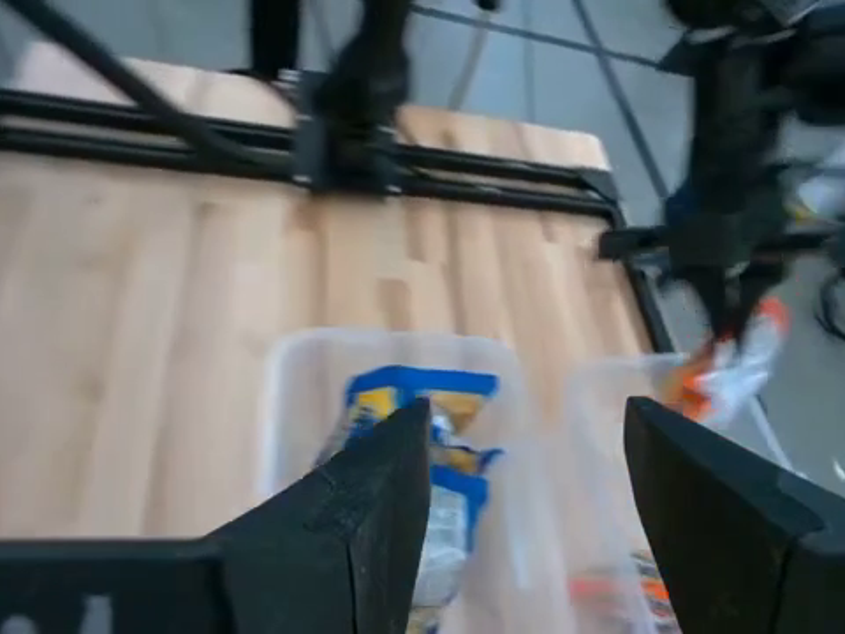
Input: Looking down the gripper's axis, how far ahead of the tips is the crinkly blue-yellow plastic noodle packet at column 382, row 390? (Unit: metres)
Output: 0.29 m.
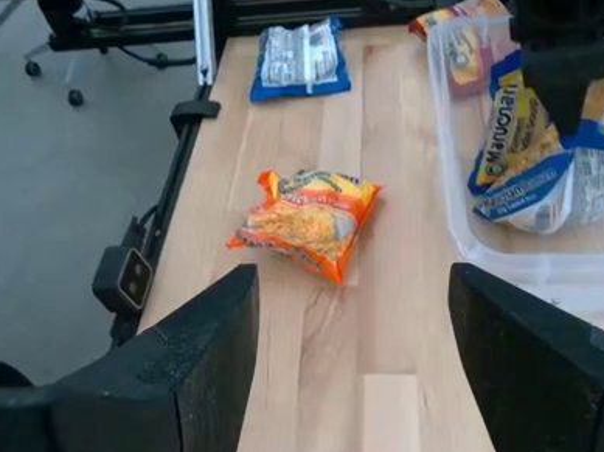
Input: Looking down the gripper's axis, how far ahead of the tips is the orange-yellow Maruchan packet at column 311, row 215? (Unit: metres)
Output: 0.32 m.
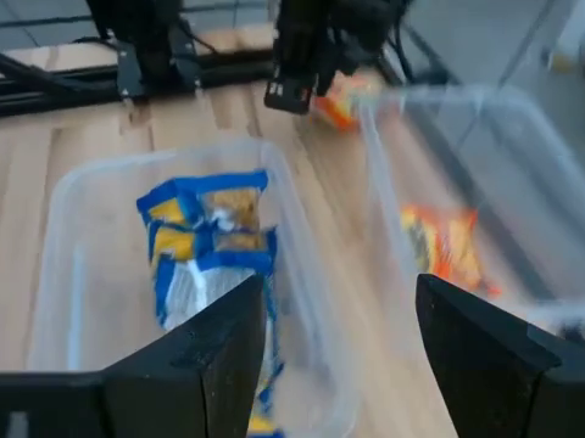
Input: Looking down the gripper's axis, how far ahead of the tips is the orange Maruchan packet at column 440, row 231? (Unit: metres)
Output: 0.31 m.
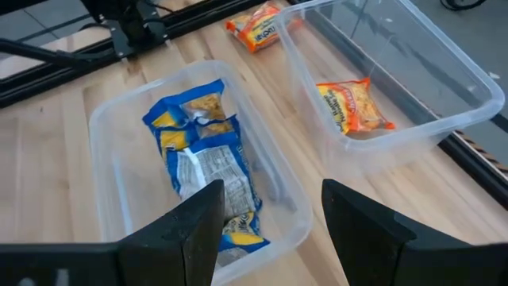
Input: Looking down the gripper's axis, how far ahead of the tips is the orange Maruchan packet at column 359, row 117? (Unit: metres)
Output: 0.29 m.
